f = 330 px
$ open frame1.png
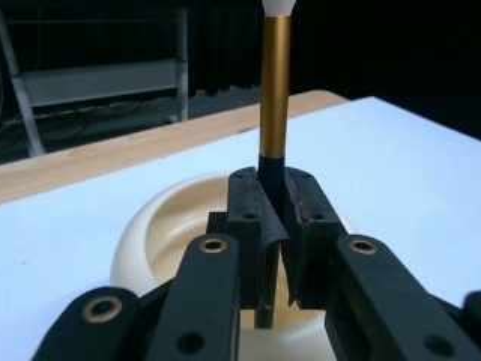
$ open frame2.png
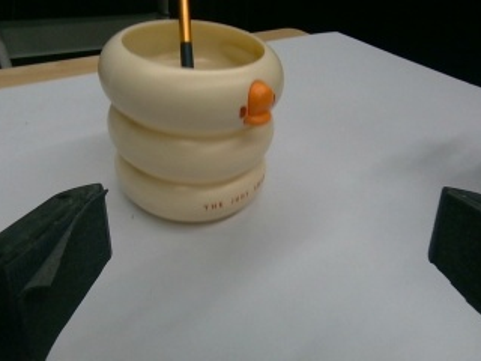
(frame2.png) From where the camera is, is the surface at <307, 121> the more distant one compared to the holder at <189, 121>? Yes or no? yes
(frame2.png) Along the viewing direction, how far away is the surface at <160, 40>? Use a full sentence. The image puts the surface at <160, 40> at a depth of 8.0 in.
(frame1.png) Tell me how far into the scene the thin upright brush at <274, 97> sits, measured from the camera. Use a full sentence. The depth of the thin upright brush at <274, 97> is 3.8 in.
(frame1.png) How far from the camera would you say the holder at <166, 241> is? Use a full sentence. Relative to the camera, the holder at <166, 241> sits at a depth of 5.9 in.
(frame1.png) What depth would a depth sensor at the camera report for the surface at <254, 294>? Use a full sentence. From where the picture was taken, the surface at <254, 294> is about 3.2 in away.
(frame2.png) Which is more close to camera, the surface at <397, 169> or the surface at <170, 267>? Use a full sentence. Between the surface at <397, 169> and the surface at <170, 267>, the lens is nearest to the surface at <170, 267>.
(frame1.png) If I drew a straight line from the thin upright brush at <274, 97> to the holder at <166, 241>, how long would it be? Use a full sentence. The actual distance between the thin upright brush at <274, 97> and the holder at <166, 241> is close to 3.4 in.
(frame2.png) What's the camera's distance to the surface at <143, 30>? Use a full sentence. The range from the camera to the surface at <143, 30> is 7.6 in.
